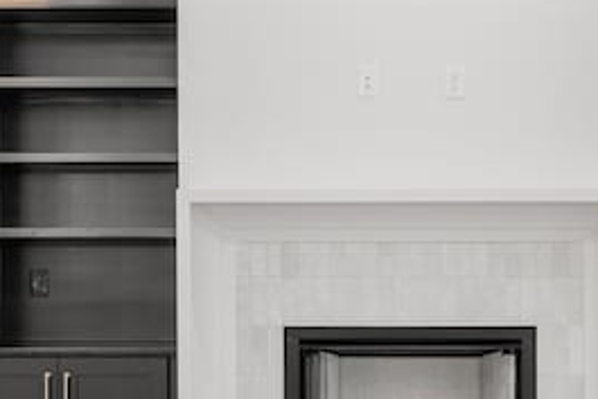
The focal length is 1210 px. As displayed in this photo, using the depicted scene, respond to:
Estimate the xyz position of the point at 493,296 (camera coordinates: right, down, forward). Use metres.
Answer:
(0.74, 0.37, 4.56)

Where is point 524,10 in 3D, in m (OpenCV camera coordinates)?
(0.84, -0.70, 4.49)

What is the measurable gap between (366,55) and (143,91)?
119cm

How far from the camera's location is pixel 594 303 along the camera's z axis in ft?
14.8

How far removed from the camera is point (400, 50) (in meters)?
4.50

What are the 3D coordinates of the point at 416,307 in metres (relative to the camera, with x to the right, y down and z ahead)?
(0.44, 0.41, 4.58)

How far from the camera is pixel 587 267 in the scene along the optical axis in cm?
453

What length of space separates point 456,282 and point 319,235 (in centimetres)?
55

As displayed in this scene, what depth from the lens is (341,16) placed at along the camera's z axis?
453 centimetres

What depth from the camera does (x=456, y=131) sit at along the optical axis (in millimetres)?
4475

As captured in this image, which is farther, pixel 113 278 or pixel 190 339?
pixel 113 278

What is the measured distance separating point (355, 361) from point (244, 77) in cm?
119

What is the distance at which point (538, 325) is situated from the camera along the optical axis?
4.54 meters

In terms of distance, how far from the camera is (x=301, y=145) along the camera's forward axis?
4506mm

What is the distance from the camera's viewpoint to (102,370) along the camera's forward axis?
4652 millimetres

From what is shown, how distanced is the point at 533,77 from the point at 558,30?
0.20 metres

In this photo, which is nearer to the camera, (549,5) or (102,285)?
(549,5)

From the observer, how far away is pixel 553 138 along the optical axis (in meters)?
4.44

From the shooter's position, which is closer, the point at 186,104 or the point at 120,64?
the point at 186,104

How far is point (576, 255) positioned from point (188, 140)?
152 cm

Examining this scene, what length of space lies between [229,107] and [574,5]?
1.33m
